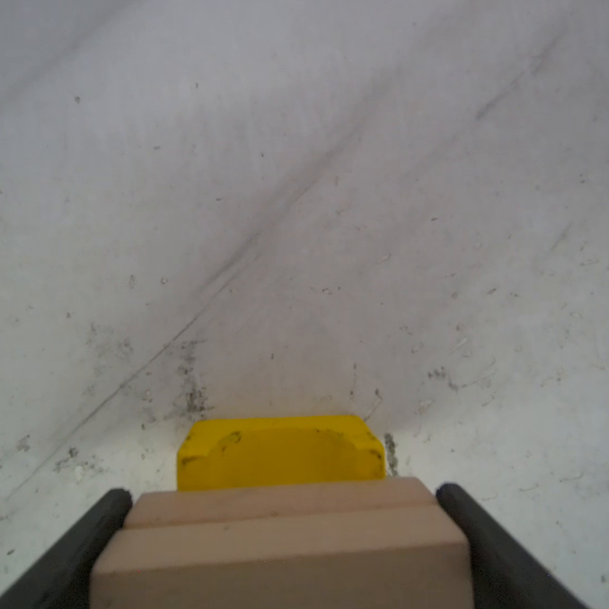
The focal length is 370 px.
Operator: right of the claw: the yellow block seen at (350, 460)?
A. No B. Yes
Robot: B
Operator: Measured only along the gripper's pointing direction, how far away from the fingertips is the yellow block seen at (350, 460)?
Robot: 1.3 centimeters.
